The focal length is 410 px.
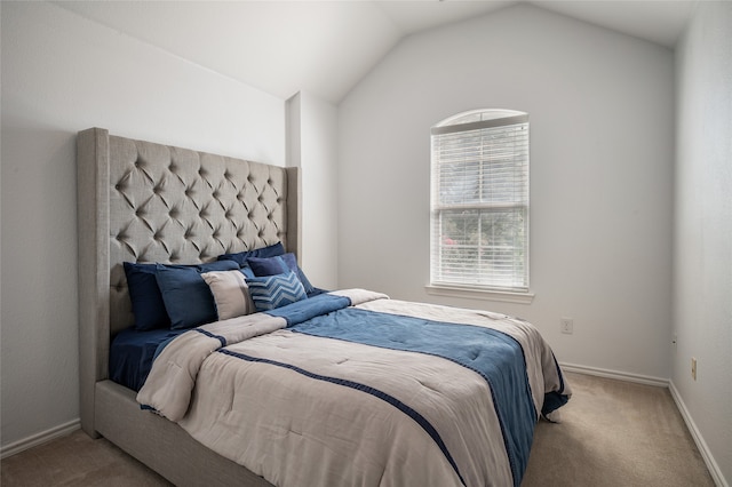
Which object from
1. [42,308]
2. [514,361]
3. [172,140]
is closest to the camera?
[514,361]

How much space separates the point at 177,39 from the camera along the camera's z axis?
8.70 feet

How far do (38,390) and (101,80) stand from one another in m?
1.74

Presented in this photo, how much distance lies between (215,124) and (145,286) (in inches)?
54.3

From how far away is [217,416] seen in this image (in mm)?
1539

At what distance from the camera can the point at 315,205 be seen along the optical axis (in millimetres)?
3934

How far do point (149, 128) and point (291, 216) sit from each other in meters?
1.29

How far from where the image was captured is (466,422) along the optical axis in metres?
1.26

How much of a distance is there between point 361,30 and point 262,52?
3.00 feet

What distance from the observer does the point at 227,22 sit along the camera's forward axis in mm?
2721

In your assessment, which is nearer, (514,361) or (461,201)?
(514,361)

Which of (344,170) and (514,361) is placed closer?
(514,361)

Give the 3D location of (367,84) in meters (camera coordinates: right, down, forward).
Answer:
(0.02, -1.57, 3.99)

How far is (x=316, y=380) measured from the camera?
1390 mm

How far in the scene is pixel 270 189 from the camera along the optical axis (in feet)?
11.1

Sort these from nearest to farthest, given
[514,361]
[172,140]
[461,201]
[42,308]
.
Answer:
[514,361]
[42,308]
[172,140]
[461,201]

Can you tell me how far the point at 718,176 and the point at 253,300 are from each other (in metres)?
2.44

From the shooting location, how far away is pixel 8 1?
1.99 metres

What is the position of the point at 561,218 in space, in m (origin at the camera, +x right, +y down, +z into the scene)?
(1.51, -0.19, 3.15)

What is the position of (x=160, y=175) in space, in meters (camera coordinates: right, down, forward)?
(-1.29, -0.43, 2.55)

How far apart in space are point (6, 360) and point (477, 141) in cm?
343

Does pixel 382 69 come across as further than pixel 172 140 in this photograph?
Yes

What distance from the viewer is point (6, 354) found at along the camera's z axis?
2008 millimetres
